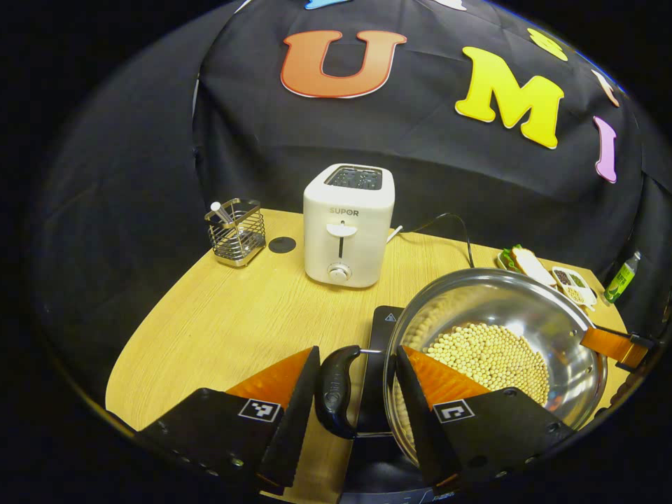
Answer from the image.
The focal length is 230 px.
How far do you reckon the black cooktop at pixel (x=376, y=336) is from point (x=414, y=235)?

32.6 cm

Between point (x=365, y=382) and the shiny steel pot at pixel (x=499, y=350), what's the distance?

15.2 cm

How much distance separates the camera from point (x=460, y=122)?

37.8 cm

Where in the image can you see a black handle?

(x=336, y=392)

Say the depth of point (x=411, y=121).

40.4 cm

